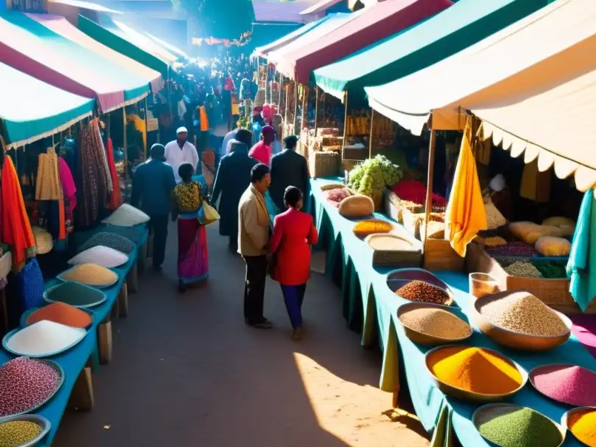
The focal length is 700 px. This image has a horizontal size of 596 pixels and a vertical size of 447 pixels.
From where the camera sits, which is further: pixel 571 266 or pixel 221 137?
pixel 221 137

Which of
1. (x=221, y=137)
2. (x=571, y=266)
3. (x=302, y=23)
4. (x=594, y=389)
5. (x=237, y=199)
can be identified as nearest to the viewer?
(x=594, y=389)

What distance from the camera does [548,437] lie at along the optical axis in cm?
355

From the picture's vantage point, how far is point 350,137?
10542 millimetres

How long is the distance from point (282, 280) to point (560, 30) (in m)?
3.47

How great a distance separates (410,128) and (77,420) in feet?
12.4

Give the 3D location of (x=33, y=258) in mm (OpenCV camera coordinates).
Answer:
(-2286, 300, 6012)

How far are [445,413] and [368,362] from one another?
7.61ft

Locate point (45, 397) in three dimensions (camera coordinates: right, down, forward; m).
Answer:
(-1.54, 1.06, 4.25)

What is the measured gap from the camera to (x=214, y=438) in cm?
504

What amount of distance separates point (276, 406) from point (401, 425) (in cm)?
98

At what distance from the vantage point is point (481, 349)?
4.41 metres

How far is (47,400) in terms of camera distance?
424 cm

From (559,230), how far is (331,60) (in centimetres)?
648

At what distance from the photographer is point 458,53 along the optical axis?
8405 millimetres

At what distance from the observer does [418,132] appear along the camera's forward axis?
6.12 meters

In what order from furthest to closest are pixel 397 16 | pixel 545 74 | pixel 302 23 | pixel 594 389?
pixel 302 23, pixel 397 16, pixel 545 74, pixel 594 389

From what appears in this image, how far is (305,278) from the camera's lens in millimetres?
6583

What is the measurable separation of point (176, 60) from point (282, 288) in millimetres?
15830

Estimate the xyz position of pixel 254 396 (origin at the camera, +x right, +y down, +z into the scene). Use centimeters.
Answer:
(-36, 139, 567)

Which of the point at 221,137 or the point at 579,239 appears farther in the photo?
the point at 221,137

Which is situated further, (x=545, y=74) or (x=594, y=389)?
(x=545, y=74)

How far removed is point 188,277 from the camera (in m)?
7.87
